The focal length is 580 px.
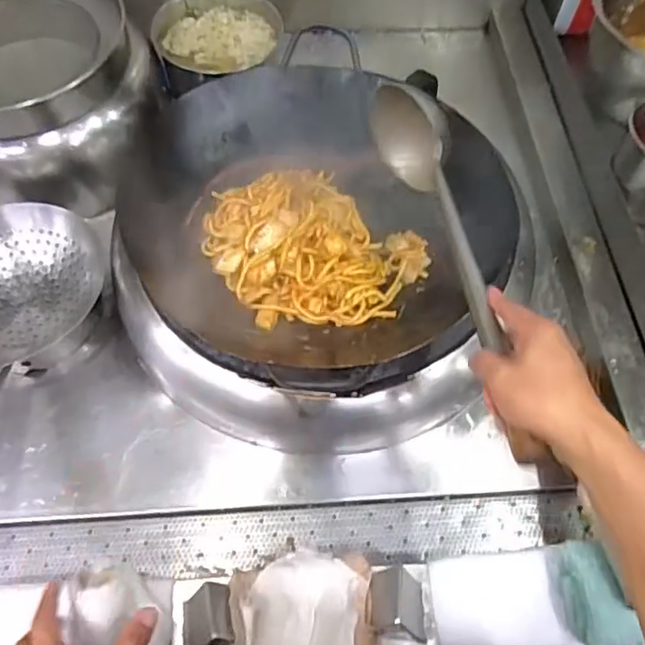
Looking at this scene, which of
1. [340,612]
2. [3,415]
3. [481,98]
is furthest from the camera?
[481,98]

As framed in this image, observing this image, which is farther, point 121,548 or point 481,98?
point 481,98

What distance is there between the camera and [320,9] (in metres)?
1.071

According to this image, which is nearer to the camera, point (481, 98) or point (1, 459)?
point (1, 459)

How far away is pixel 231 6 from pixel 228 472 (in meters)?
0.723

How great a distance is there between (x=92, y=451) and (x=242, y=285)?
26.4 centimetres

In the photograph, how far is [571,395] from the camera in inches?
15.70

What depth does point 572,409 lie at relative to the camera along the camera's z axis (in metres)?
0.395

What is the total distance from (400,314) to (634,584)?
1.248 ft

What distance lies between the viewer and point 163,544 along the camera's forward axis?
2.146ft

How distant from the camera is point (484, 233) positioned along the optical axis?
630mm

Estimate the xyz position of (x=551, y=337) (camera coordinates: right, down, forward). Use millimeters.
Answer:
(170, 11, 434)

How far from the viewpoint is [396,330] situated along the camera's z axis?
2.209 ft

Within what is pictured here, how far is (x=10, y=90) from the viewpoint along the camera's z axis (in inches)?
33.67

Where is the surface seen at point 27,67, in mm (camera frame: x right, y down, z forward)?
(-429, -371, 849)

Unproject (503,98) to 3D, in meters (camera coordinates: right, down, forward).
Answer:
(0.318, -0.394, 1.025)

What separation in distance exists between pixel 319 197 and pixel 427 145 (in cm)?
16.6

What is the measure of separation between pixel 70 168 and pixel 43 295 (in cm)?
19.6

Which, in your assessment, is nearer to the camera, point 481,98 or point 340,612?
point 340,612

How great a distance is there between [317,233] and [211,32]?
0.430 meters

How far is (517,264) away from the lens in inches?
27.95

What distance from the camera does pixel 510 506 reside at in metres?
0.692

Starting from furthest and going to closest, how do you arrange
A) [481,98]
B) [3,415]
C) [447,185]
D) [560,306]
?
[481,98]
[560,306]
[3,415]
[447,185]
